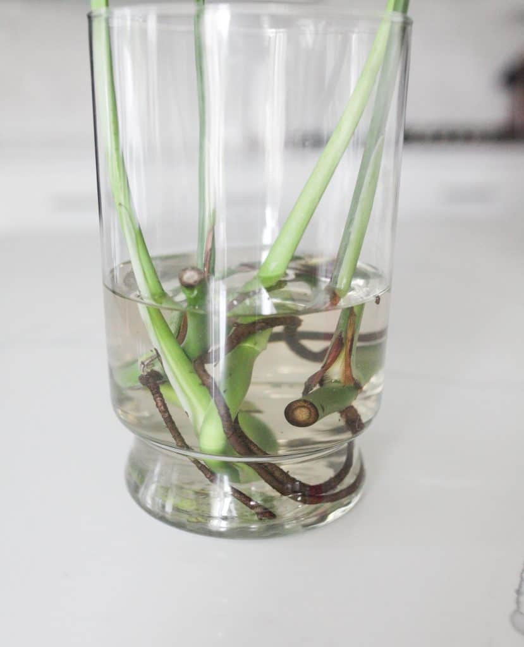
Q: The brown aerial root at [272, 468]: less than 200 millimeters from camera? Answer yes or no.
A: No
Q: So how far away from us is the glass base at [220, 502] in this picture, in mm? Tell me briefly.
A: Somewhere near 364 millimeters.
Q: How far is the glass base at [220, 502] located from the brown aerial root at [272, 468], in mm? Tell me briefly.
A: Estimated: 20 millimeters.
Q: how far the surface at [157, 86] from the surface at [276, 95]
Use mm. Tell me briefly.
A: Around 36 millimeters.
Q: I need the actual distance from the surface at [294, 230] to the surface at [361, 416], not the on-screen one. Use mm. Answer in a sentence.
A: The distance is about 66 millimeters.
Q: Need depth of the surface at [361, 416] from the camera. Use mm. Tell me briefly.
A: About 369 millimeters.
